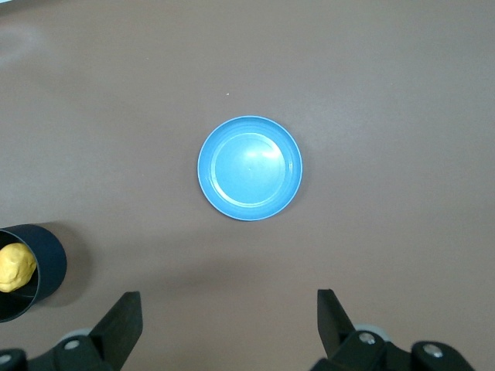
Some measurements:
Input: How far is the light-blue plate @ 250,161 from where the fingertips are?
A) 16.9 inches
B) 25.9 inches
C) 11.0 inches
D) 7.2 inches
Output: A
